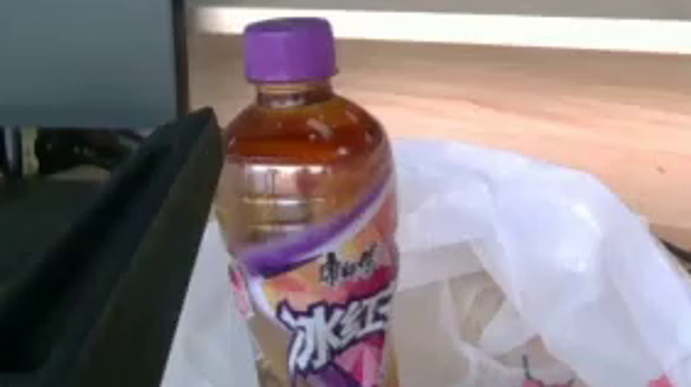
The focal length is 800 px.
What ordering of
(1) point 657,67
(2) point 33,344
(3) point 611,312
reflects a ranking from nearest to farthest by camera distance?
(2) point 33,344 < (3) point 611,312 < (1) point 657,67

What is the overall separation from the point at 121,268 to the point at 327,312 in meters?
0.196

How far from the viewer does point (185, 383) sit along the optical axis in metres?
0.369

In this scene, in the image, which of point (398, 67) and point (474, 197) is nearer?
point (474, 197)

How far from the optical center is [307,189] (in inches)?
10.75

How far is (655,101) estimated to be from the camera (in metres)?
0.562

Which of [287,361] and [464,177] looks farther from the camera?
[464,177]

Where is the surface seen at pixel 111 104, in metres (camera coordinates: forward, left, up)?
(0.604, 0.162, 0.064)

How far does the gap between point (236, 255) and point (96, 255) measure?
195mm

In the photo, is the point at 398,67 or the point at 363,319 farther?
the point at 398,67

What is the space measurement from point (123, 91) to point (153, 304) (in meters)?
0.519

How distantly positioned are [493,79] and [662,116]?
0.444ft

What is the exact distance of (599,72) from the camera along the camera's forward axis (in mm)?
575

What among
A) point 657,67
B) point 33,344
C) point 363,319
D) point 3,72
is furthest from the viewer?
point 3,72

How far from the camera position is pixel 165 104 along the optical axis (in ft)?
1.919

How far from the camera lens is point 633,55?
55.6 cm

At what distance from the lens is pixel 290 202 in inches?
10.79

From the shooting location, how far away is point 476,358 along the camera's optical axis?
0.457 m

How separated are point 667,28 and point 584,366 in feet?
0.647

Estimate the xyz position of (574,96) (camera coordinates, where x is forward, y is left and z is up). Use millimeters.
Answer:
(593, -176, 74)

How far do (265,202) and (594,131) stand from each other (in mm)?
389

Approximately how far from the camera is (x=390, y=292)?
0.995 feet

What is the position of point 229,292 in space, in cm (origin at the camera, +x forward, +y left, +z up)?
(41.5, 5.5, -4.9)
